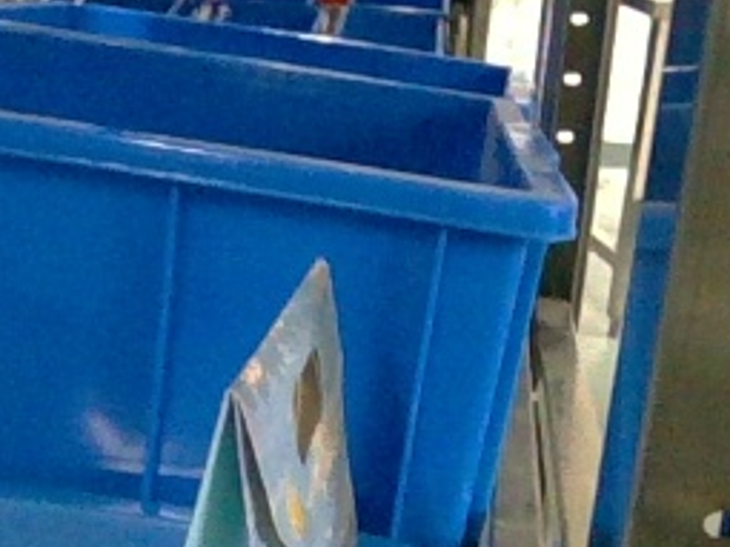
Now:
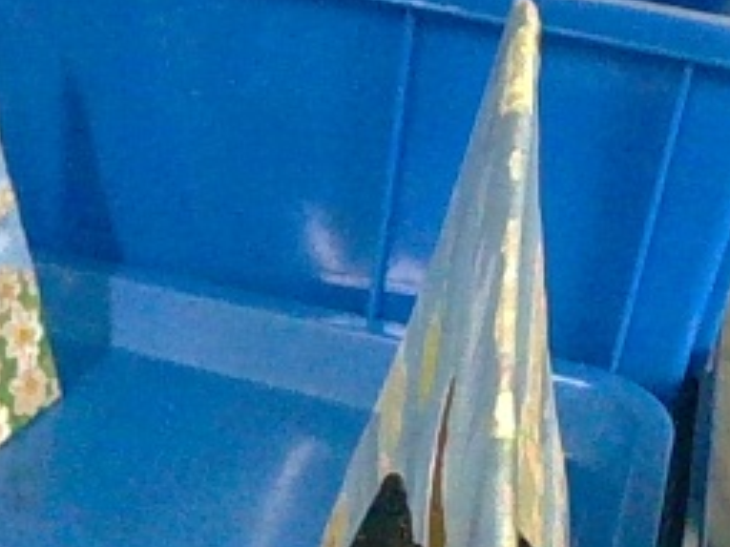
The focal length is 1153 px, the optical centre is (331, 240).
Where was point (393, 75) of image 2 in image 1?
[160, 250]
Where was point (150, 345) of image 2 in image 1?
out of view
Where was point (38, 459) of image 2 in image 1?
out of view
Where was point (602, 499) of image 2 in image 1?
out of view
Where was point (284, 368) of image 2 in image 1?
out of view
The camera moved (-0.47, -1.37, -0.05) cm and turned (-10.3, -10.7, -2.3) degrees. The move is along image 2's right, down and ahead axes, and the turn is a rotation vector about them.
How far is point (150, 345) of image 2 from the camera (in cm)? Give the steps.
Same point in image 1: out of view, so can't triangulate
Estimated depth ~ 48.6 cm
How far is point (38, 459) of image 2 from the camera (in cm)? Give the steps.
Same point in image 1: out of view, so can't triangulate
Estimated depth ~ 41.4 cm
